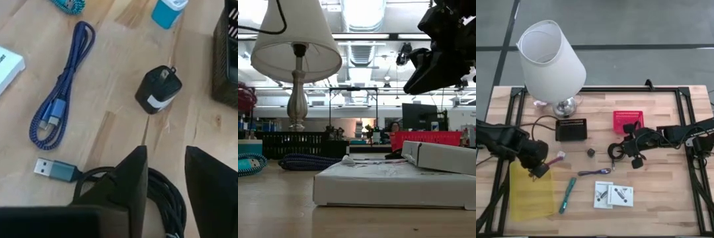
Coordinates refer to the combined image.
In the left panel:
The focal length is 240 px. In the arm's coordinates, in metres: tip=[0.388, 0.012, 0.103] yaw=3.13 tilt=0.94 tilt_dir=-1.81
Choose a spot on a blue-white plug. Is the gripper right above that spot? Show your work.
Blue-white plug: at (170, 7)
Where the gripper would land: (120, 206)
Offset right in the picture ≈ 0.042 m
Offset up in the picture ≈ 0.239 m
Picture right, in the arm's axes = (cos(yaw), sin(yaw)) = (cos(3.13), sin(3.13)) = (-1.000, 0.012)
Picture up, in the arm's axes = (-sin(yaw), cos(yaw)) = (-0.012, -1.000)
Move = offset right * picture right + offset up * picture up = 0.042 * (-1.000, 0.012) + 0.239 * (-0.012, -1.000) = (-0.045, -0.238) m
Goal = tip + move = (0.388, 0.012) + (-0.045, -0.238) = (0.343, -0.226) m
Length of the move = sqrt((-0.045)^2 + (-0.238)^2) = 0.242 m
Lined up (within 0.02 m)? 0.242 >= 0.02, so no
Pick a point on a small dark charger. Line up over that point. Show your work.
Small dark charger: at (159, 89)
Where the gripper would land: (120, 206)
Offset right in the picture ≈ 0.024 m
Offset up in the picture ≈ 0.101 m
Picture right, in the arm's axes = (cos(yaw), sin(yaw)) = (cos(3.13), sin(3.13)) = (-1.000, 0.012)
Picture up, in the arm's axes = (-sin(yaw), cos(yaw)) = (-0.012, -1.000)
Move = offset right * picture right + offset up * picture up = 0.024 * (-1.000, 0.012) + 0.101 * (-0.012, -1.000) = (-0.025, -0.101) m
Goal = tip + move = (0.388, 0.012) + (-0.025, -0.101) = (0.363, -0.089) m
Length of the move = sqrt((-0.025)^2 + (-0.101)^2) = 0.104 m
Lined up before moving (within 0.02 m)? 0.104 >= 0.02, so no
